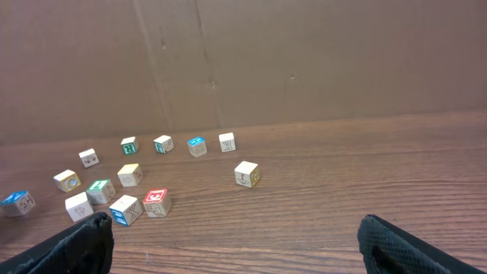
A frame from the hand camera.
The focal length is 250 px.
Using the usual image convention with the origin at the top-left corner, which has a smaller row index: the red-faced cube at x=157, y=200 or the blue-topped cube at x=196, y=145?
The blue-topped cube.
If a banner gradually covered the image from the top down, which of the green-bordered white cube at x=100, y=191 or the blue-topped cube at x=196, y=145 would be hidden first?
The blue-topped cube.
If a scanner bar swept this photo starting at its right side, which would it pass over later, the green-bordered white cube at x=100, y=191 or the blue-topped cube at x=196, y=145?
The green-bordered white cube.
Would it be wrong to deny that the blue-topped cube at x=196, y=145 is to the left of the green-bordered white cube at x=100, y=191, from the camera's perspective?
No.
